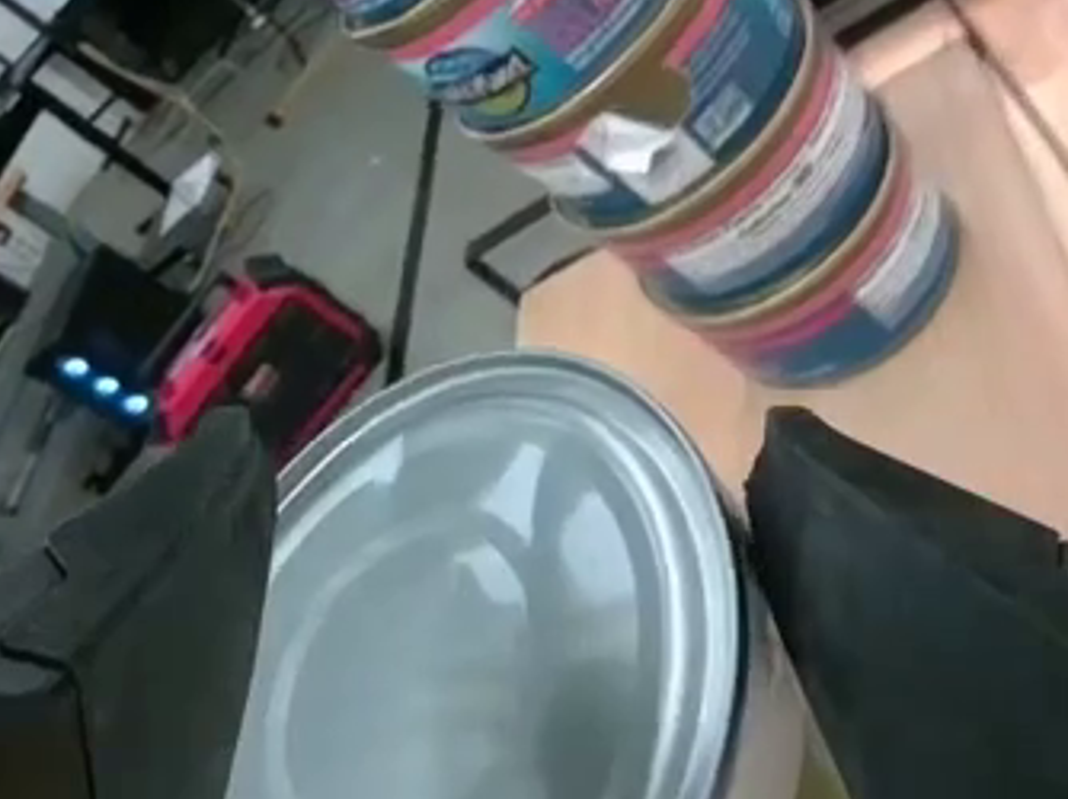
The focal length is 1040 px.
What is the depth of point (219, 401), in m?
2.438
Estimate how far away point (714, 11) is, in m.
0.235
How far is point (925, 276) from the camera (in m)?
0.278
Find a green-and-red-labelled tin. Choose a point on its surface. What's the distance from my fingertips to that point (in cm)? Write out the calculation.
Where the fingertips would meet: at (508, 466), depth ~ 11.0 cm
Green-and-red-labelled tin: at (839, 318), depth ~ 27.5 cm
Forward = object depth - fingertip depth = 27.5 - 11.0 = 16.5 cm
Right of the fingertips ~ 10.3 cm
Down from the fingertips ~ -1.0 cm
Distance = sqrt(forward**2 + right**2 + down**2) = sqrt(16.5**2 + 10.3**2 + (-1.0)**2) = 19.5 cm
